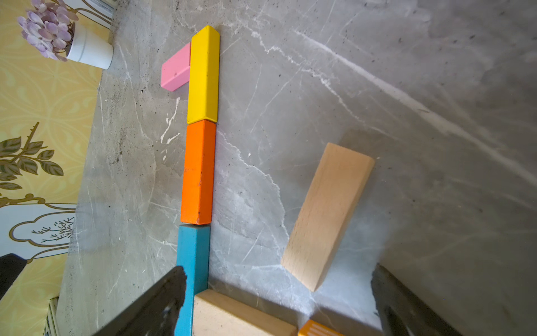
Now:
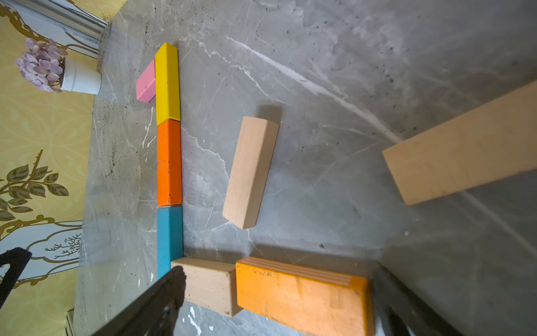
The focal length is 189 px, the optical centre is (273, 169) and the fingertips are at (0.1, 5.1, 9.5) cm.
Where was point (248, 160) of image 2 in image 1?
[332, 204]
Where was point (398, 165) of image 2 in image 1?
out of view
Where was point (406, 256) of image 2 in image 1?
out of view
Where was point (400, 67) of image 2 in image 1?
out of view
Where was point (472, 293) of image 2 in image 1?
out of view
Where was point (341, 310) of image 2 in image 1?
out of view
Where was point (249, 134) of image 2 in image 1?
[337, 170]
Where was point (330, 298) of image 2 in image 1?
out of view
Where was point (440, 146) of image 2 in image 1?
out of view
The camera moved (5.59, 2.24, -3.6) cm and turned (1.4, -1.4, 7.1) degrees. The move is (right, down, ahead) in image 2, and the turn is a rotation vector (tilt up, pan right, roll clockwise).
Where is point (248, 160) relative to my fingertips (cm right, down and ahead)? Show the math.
In image 1: (332, 204)
Lens distortion: small
Corrected for the turn = (332, 204) rotated by (-1.4, 1.4, -7.1) degrees = (342, 201)
Shift in x = 342 − 248 = 94 px
Pixels from centre = 342 − 273 = 69 px
Depth = (focal length × move right − pixels from centre × move ahead) ÷ shift = (189 × 5.59 − 69 × (-3.6)) ÷ 94 = (1056.51 − (-248.4)) ÷ 94 = 1304.91 ÷ 94 = 13.9 cm
Right of the camera = (x − centre x) × depth ÷ focal length = (248 − 273) × 13.9 ÷ 189 = -1.8 cm
Down from the camera = (y − centre y) × depth ÷ focal length = (160 − 169) × 13.9 ÷ 189 = -0.7 cm
Offset = (right, down, depth) − fingertips = (-1.8, -0.7, 13.9) − (0.1, 5.1, 9.5) = (-1.9, -5.8, 4.4) cm
Would the fingertips close on that exact spot? no
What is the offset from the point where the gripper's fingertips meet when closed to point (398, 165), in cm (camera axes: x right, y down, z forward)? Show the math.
In image 1: out of view, so can't triangulate
Depth ≈ 8.7 cm
Right of the camera = (x − centre x) × depth ÷ focal length = (398 − 273) × 8.7 ÷ 189 = 5.8 cm
Down from the camera = (y − centre y) × depth ÷ focal length = (165 − 169) × 8.7 ÷ 189 = -0.2 cm
Offset = (right, down, depth) − fingertips = (5.8, -0.2, 8.7) − (0.1, 5.1, 9.5) = (5.7, -5.3, -0.8) cm
Would the fingertips close on that exact spot? no
